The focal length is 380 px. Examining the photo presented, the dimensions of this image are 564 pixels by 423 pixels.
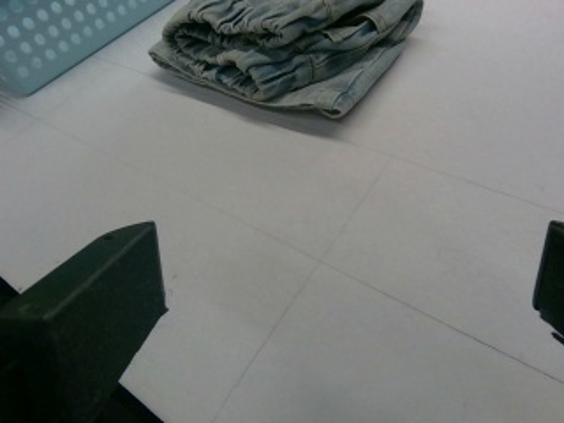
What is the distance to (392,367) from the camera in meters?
0.18

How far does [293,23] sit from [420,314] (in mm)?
206

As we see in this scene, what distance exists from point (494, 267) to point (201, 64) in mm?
261

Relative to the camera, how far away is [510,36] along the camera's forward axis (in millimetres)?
309

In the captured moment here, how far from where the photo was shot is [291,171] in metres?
0.27

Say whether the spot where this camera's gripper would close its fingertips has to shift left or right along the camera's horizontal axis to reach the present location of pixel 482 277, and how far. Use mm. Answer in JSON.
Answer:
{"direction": "right", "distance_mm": 88}

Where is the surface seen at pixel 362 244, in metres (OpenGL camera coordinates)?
(0.047, -0.019, -0.221)

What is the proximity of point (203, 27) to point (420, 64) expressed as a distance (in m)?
0.18

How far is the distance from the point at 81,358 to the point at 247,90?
0.837ft

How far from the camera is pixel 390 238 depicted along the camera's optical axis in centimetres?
21.9

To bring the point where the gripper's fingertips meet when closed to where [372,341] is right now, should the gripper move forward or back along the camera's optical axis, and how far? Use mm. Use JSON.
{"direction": "forward", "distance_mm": 75}

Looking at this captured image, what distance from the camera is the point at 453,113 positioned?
10.56 inches

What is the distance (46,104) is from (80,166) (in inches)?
4.31

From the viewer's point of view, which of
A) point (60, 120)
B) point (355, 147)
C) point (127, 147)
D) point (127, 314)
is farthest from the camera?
point (60, 120)

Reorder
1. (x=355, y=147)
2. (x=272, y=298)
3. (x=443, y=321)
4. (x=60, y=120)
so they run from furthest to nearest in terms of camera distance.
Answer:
(x=60, y=120) > (x=355, y=147) > (x=272, y=298) > (x=443, y=321)

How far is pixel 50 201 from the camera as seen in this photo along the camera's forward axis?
0.29 meters

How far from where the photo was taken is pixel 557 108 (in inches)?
9.92

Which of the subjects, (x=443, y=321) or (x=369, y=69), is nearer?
(x=443, y=321)

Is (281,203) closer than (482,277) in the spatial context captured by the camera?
No

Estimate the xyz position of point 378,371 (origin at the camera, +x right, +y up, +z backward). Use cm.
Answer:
(4.6, -7.6, -17.8)

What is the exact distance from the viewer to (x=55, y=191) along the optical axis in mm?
301

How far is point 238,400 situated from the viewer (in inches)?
7.26

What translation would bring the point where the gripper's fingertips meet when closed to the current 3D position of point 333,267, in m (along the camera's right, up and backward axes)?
(0.012, -0.025, -0.105)

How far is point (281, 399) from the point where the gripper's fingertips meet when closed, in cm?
10.9

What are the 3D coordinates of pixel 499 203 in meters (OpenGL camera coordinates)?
(0.129, 0.005, -0.218)

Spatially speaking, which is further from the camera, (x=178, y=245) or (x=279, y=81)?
(x=279, y=81)

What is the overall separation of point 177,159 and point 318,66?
0.416 feet
